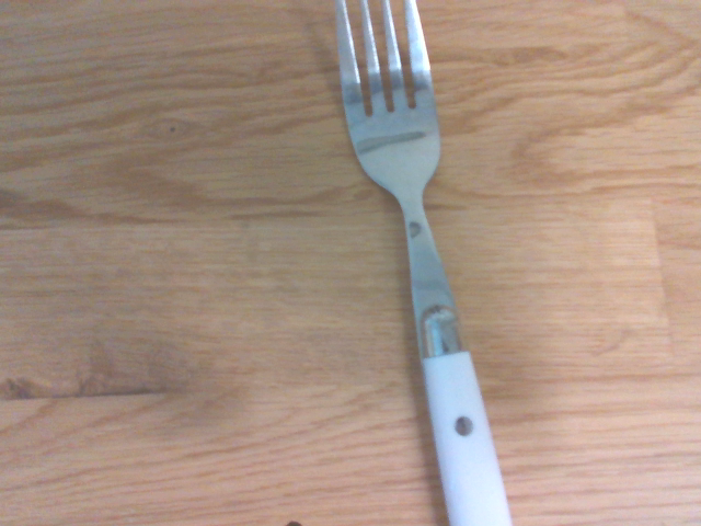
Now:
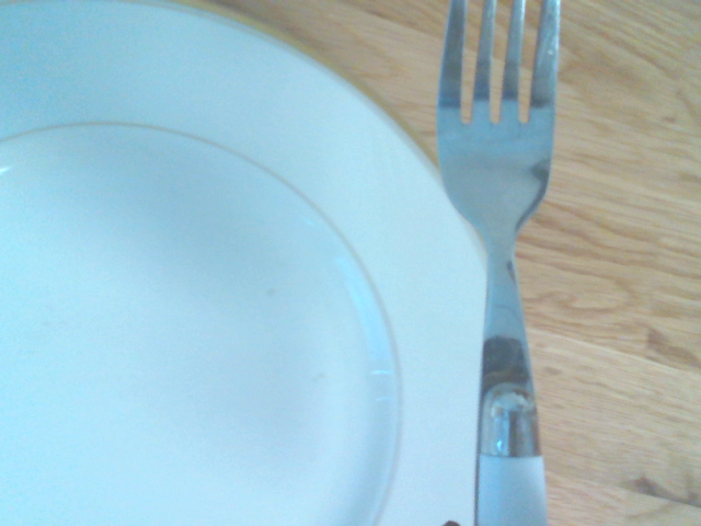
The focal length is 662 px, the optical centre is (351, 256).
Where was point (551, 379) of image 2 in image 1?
out of view
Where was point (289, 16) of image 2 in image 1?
out of view
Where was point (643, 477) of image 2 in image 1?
[9, 378]
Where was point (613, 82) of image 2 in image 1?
out of view
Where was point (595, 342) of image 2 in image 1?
out of view
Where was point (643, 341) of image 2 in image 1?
out of view
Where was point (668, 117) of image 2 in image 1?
out of view
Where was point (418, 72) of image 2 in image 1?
out of view
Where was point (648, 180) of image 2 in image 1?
out of view
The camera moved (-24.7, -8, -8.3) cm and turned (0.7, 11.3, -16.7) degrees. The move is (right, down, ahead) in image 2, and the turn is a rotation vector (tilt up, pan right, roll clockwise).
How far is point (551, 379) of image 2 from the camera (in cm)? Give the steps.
Match in image 1: out of view, so can't triangulate
Depth ≈ 24.6 cm
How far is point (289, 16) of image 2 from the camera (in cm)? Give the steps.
Match in image 1: out of view, so can't triangulate
Depth ≈ 23.8 cm
